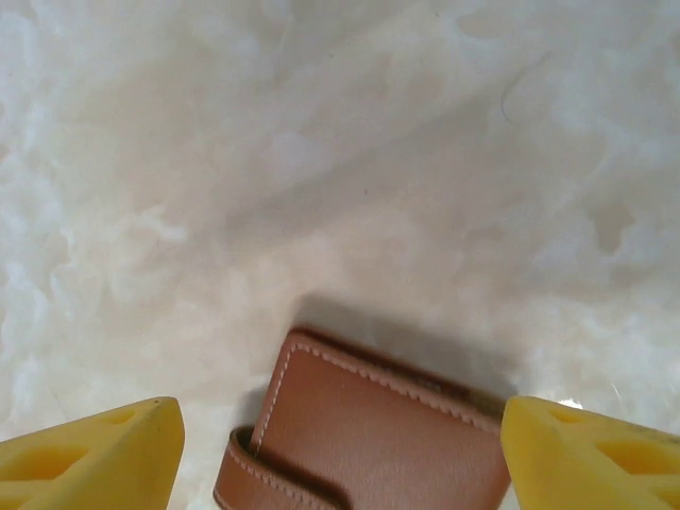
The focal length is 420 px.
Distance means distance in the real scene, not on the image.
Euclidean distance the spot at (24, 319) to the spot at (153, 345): 5.3 centimetres
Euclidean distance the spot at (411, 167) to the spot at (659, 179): 6.6 centimetres
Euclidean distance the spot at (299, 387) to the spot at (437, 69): 10.0 centimetres
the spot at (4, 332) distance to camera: 15.7 centimetres
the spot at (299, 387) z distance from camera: 12.5 centimetres
